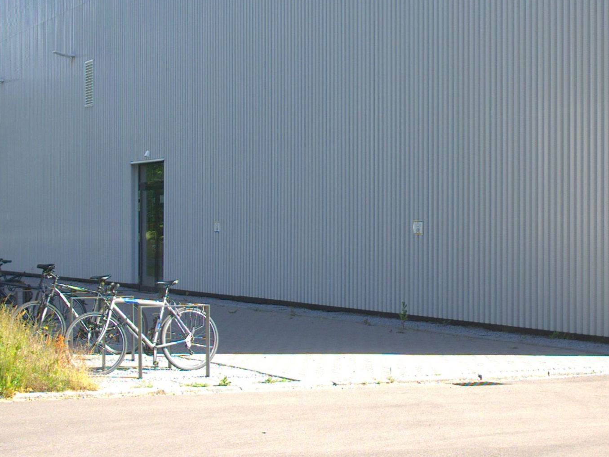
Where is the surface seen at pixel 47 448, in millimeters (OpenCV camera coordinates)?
(-1727, 1465, 10372)

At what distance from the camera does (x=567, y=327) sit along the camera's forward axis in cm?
2025

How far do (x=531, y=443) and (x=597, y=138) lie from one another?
9627mm

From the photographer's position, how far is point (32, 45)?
1812 inches

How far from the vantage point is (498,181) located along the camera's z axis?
71.8 ft

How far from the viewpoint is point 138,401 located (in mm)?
13877

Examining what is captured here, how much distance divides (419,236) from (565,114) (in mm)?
4361

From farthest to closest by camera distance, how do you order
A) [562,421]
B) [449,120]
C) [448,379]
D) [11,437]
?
[449,120], [448,379], [562,421], [11,437]

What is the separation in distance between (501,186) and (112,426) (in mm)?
11150

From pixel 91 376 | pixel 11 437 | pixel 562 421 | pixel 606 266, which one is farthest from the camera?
pixel 606 266

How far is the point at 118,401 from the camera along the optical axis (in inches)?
548

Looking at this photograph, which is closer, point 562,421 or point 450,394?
point 562,421

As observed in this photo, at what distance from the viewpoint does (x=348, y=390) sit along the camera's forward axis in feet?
50.0

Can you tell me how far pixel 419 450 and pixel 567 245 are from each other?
1055cm

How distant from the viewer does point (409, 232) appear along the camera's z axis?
79.9 feet

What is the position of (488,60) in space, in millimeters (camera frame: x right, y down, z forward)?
(2654, -2410, 22166)

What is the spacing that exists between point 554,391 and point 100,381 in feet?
14.4

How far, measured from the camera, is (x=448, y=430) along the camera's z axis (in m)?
11.6

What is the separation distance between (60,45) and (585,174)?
85.1 feet

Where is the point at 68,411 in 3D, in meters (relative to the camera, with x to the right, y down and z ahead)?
(-1.98, 1.53, 12.95)

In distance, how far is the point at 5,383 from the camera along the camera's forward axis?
559 inches

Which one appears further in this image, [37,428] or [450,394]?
[450,394]

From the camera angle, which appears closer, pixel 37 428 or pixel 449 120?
pixel 37 428
